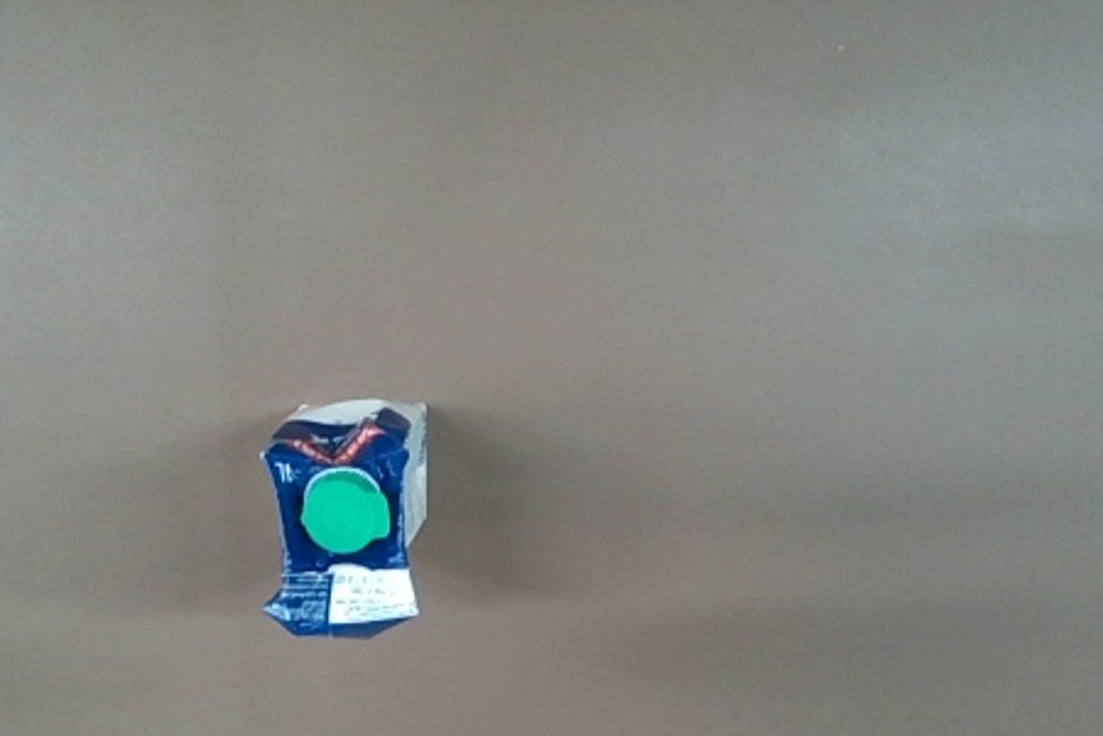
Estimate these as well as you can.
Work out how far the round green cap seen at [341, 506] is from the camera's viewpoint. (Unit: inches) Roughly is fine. The round green cap seen at [341, 506] sits about 15 inches away.
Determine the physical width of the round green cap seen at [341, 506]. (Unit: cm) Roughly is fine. 3 centimeters or so.
